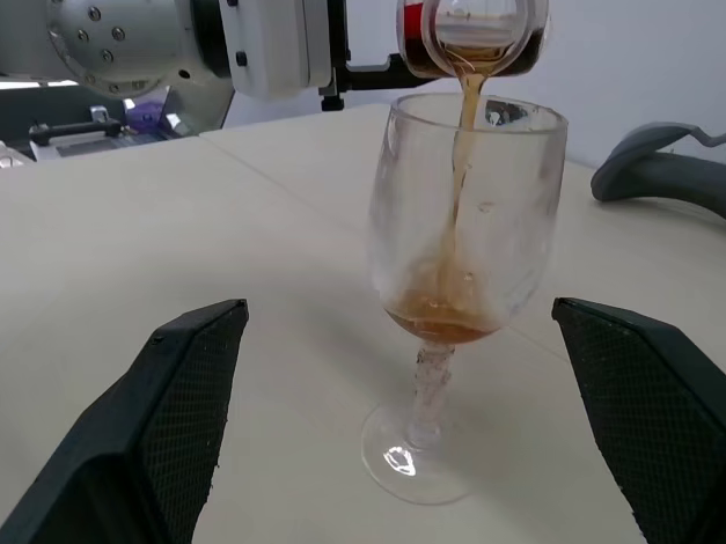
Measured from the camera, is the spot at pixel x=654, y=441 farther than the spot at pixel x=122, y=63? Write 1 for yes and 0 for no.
0

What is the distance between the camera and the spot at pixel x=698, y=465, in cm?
6.2 centimeters

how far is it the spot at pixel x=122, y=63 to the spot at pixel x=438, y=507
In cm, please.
25.5 centimeters

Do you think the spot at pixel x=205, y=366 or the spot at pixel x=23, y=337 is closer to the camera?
the spot at pixel x=205, y=366

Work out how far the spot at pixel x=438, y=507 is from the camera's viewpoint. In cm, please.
22.8 centimeters

